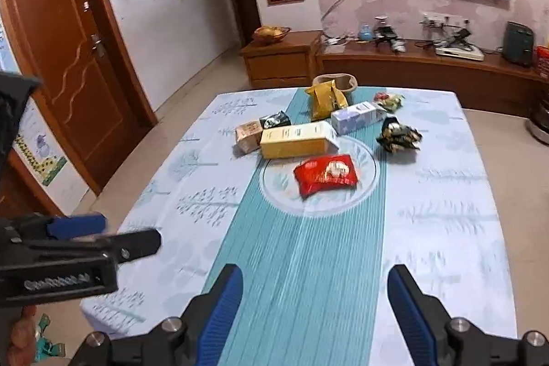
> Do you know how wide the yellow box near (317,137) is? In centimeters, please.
5.7 centimeters.
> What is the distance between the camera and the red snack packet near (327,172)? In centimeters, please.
44.5 centimeters.
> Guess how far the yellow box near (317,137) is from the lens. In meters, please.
0.468 meters.
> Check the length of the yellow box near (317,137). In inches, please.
5.3 inches.
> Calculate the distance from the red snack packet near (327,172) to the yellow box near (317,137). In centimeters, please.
6.8 centimeters.
